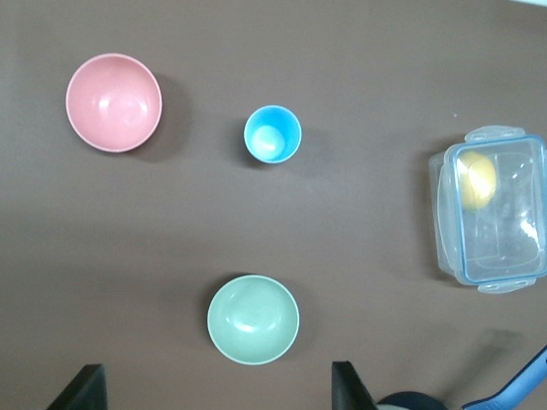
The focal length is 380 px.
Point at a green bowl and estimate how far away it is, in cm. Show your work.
Location: (253, 314)
Edges: (207, 320), (298, 320)
Span in pixels = 298 - 207 = 91 px
Real span ~ 13.8 cm
Depth = focal length * real span / span in pixels = 380 * 13.8 / 91 = 57.6 cm
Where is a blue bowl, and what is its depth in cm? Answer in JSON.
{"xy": [273, 134], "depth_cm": 58.5}
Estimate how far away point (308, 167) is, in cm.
59.7
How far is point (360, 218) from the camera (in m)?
0.603
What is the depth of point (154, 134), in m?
0.590
